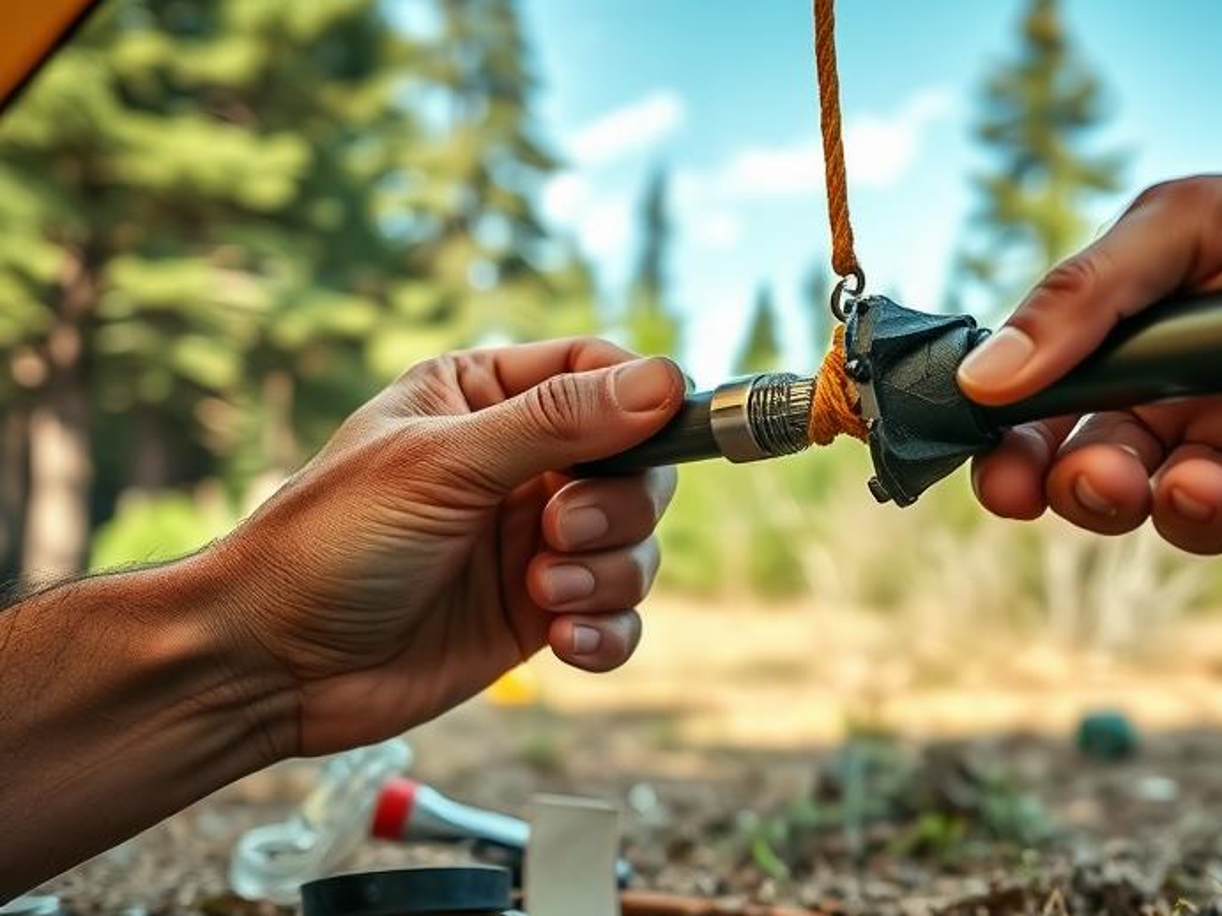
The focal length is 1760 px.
Measured along its longest side, the black tape wrap is about 6 centimetres.
